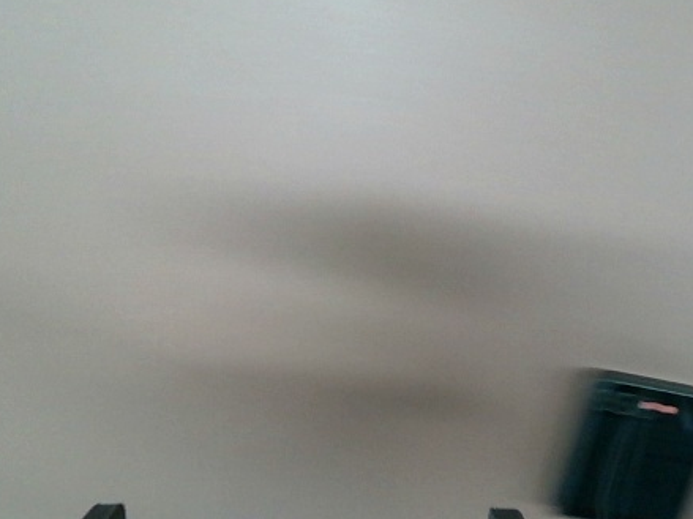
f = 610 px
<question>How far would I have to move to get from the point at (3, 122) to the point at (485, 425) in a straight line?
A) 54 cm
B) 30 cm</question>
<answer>B</answer>
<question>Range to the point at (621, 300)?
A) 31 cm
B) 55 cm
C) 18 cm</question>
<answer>A</answer>
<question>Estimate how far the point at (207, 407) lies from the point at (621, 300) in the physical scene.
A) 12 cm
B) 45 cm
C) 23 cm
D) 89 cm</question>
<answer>C</answer>
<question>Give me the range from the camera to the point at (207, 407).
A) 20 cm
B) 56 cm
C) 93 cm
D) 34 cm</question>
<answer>D</answer>
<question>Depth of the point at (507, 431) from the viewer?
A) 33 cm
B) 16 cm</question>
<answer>A</answer>
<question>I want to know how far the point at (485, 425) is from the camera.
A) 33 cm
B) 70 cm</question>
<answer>A</answer>
